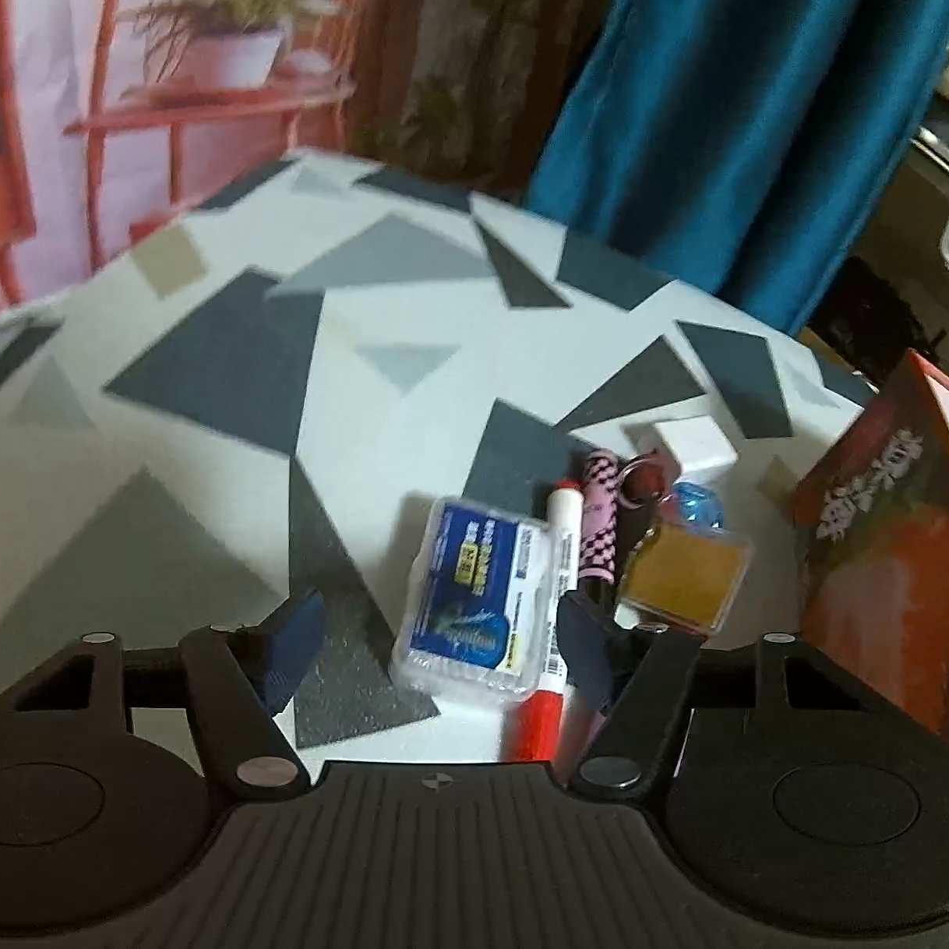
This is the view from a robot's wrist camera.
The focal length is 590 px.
- Is the blue label's width under 0.06 m? Reply YES or NO.
- YES.
